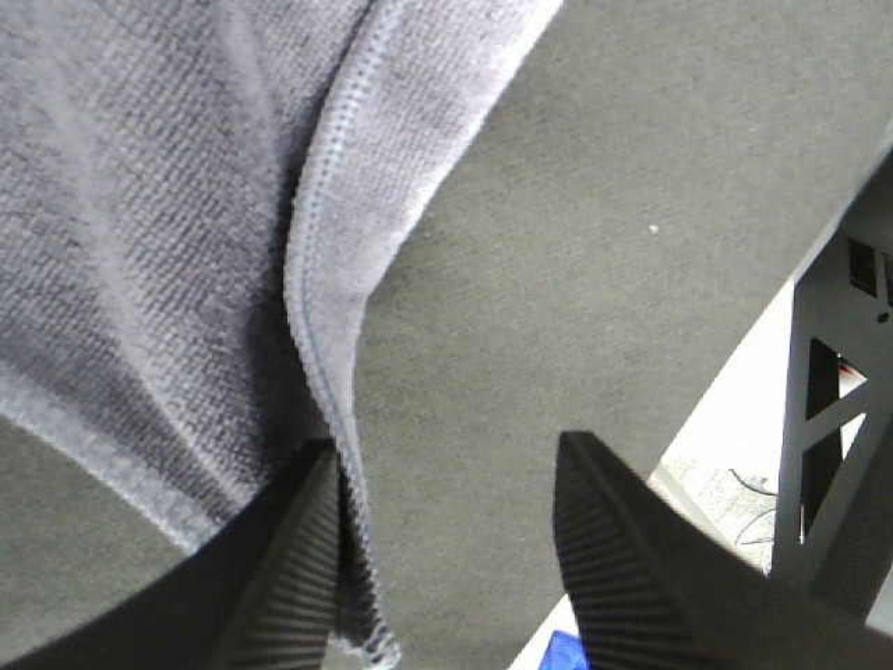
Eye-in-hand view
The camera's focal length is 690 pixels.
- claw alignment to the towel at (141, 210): 49 mm left, 47 mm up.
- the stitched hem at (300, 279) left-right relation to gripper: Left.
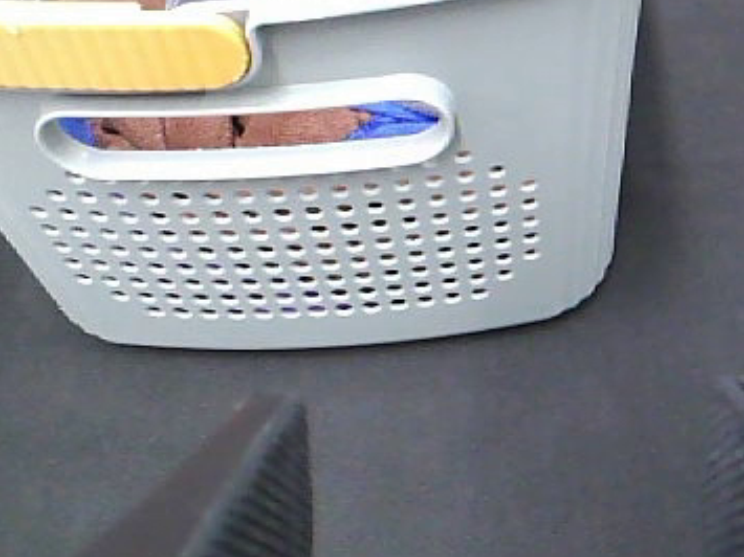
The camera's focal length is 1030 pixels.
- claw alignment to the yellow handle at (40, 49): 115 mm left, 11 mm up.
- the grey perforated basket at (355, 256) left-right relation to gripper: Left.
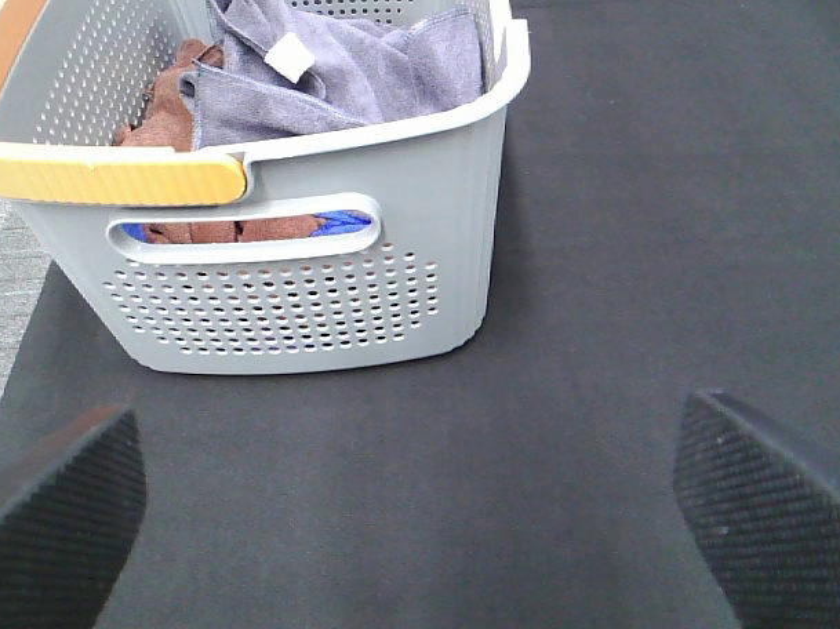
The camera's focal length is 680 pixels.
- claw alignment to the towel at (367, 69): 21 mm left, 33 mm up.
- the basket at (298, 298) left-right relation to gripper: Left.
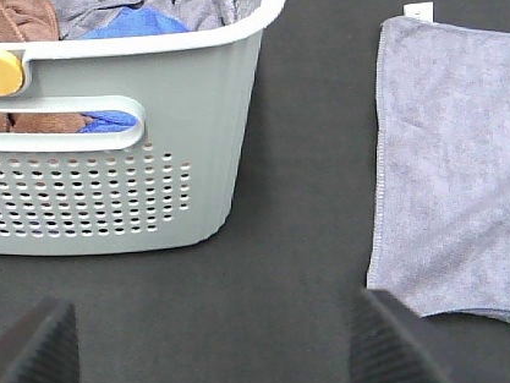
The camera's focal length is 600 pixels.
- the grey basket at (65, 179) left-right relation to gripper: Left.
